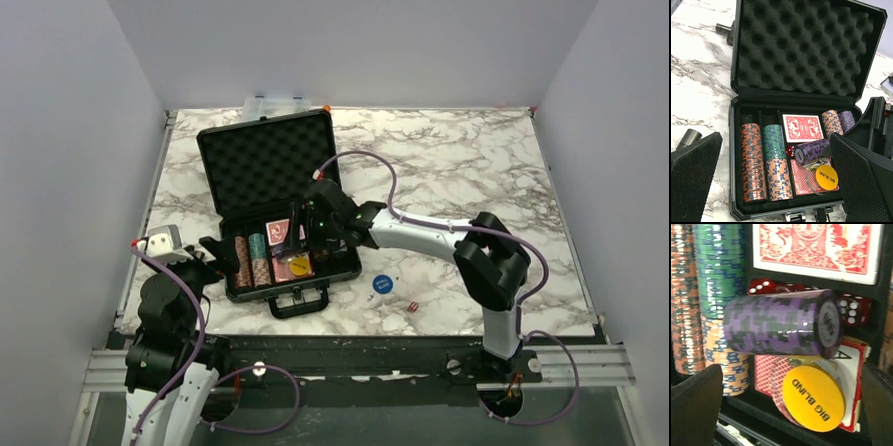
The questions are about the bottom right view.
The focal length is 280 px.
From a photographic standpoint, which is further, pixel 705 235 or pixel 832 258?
pixel 705 235

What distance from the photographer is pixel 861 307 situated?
165 mm

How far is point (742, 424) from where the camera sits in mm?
228

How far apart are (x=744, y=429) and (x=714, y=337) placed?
7.7 cm

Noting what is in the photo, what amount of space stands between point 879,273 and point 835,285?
30 millimetres

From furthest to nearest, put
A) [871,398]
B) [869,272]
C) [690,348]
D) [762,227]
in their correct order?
[690,348], [762,227], [869,272], [871,398]

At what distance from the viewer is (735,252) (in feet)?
0.662

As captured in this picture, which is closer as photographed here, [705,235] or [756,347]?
[756,347]

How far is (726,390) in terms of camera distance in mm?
238

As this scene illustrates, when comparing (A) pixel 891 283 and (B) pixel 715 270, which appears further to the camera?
(B) pixel 715 270

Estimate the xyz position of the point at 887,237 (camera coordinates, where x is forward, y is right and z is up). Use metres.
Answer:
(0.143, 0.056, 0.051)

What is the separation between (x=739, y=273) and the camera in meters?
0.208

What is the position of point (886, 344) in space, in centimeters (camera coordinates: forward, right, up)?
(14.3, 5.5, -0.5)

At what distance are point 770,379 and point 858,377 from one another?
2.81 inches

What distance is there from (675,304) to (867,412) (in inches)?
7.16

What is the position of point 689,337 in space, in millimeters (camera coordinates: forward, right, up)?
(251, -81, -2)

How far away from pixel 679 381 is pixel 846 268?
7.96 inches

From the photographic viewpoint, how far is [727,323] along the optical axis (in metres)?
0.177

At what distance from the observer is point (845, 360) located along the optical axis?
6.97 inches

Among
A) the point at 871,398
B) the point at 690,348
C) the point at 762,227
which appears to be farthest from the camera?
the point at 690,348

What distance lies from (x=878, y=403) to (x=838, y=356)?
0.219ft

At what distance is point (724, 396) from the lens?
248 mm

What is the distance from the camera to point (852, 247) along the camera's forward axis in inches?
6.10
